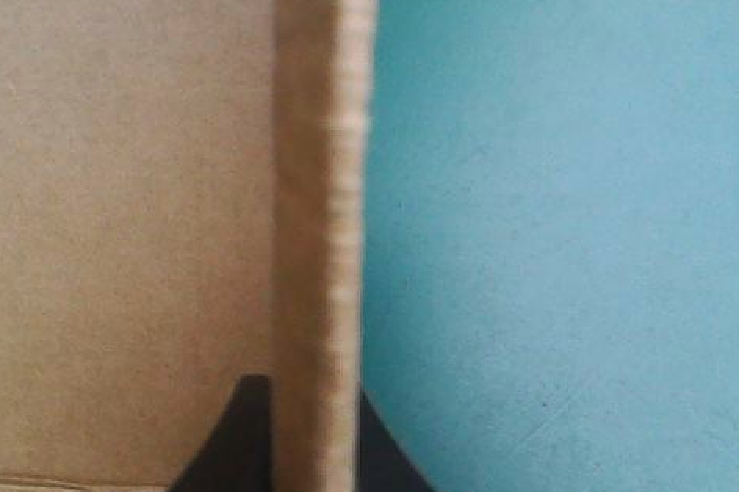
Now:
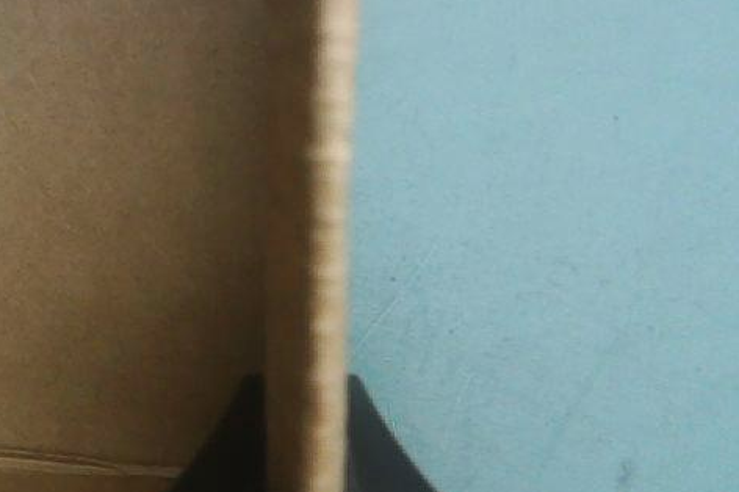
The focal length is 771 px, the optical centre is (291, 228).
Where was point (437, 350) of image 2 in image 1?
[581, 479]
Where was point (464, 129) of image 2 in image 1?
[630, 273]
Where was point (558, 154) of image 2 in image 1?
[726, 308]
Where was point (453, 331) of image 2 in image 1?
[599, 463]
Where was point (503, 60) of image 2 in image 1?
[676, 213]
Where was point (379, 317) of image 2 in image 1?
[527, 437]
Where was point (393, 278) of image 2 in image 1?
[545, 402]
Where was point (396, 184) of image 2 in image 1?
[557, 315]
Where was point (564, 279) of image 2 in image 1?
[722, 432]
